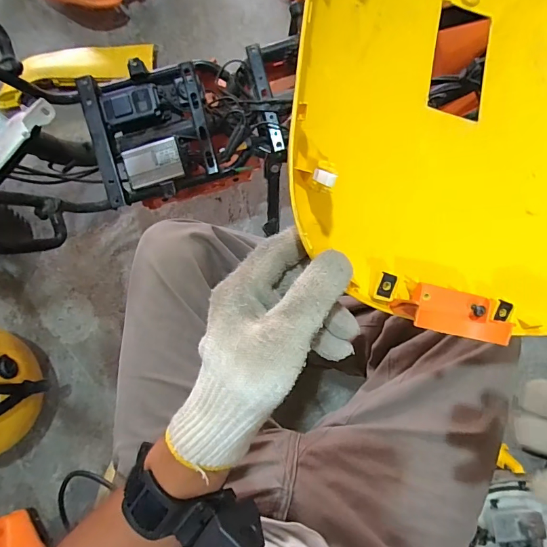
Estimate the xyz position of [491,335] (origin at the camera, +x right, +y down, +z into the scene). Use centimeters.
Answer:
(15.0, 4.3, 26.7)

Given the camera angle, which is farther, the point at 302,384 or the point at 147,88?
the point at 302,384

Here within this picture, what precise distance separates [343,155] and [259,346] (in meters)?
0.156

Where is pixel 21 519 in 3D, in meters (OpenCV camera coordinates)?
(-0.476, 0.464, 0.709)

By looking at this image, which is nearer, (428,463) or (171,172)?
(428,463)

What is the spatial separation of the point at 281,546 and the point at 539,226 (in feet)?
1.163

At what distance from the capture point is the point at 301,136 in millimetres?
259

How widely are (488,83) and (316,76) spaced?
0.573ft

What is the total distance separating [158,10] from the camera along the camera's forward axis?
0.972 meters

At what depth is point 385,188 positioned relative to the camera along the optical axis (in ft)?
0.992

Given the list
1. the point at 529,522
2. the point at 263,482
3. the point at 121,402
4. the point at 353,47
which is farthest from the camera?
the point at 529,522

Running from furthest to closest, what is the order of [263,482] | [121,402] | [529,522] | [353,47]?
1. [529,522]
2. [121,402]
3. [263,482]
4. [353,47]

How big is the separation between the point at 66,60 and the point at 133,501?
3.285ft

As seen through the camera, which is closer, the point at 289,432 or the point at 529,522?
the point at 289,432

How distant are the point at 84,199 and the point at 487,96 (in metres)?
0.827

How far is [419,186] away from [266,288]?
0.163 metres

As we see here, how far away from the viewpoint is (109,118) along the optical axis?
668 millimetres

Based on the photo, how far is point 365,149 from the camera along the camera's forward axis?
29.6 centimetres

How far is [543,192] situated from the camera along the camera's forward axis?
320 millimetres

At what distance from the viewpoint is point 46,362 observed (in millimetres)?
815

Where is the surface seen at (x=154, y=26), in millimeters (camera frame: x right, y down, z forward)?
(-295, -613, 965)

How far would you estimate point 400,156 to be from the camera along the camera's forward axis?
31.0 cm

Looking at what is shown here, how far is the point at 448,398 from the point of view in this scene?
413 millimetres
